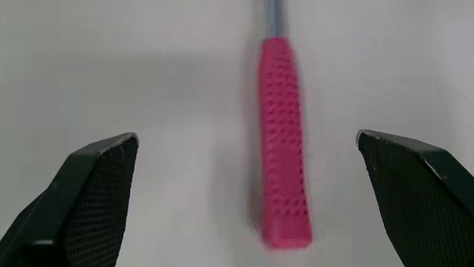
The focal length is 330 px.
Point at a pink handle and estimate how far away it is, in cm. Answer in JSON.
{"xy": [286, 226], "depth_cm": 14.8}
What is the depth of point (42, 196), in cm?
6.2
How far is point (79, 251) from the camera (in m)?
0.06
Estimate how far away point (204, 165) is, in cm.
15.7
